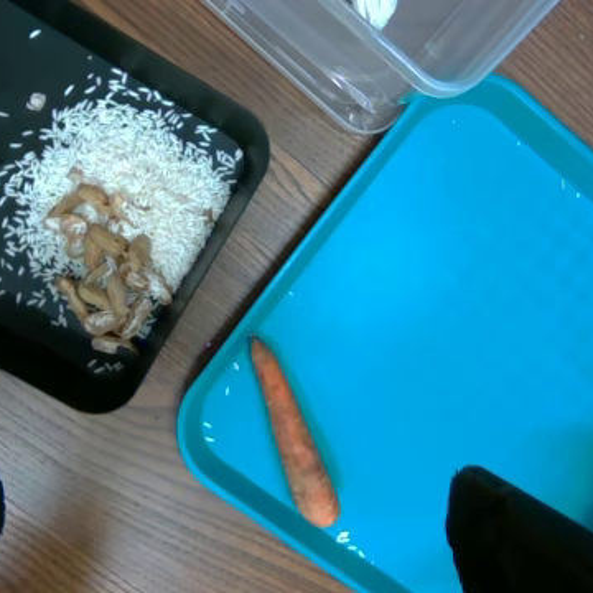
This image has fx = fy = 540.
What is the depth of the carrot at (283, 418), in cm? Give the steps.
Actual size ≈ 12.2 cm
Edge pixels: (252, 340), (326, 525)
Apparent size = √((326 − 252)² + (525 − 340)²) = 199 px
Distance = focal length × actual size ÷ apparent size = 540 × 12.2 ÷ 199 = 33.1 cm
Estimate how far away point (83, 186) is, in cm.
30.6
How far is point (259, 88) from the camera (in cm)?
31.6
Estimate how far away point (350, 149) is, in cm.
32.4
